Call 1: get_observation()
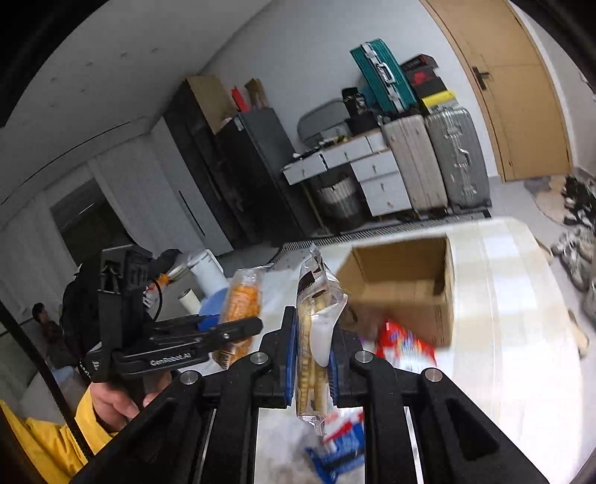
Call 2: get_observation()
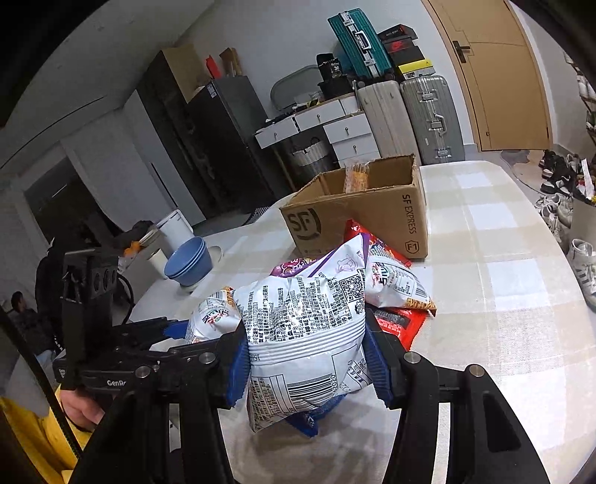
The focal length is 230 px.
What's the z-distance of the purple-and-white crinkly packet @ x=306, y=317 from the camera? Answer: That's 10 cm.
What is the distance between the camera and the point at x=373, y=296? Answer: About 21 cm from the camera.
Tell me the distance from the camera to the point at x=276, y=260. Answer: 44 cm or so.
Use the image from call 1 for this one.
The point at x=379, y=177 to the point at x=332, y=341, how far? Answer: Close to 177 cm.
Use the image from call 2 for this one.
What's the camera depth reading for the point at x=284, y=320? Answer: I'd say 9 cm.
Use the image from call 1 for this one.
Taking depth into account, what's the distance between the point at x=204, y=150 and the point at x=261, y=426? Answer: Best guess: 283 cm.
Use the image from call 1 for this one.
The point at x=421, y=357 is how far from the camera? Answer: Around 23 cm.
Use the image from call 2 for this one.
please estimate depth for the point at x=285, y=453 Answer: 15 cm from the camera.
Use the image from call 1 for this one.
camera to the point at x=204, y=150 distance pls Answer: Its depth is about 233 cm.
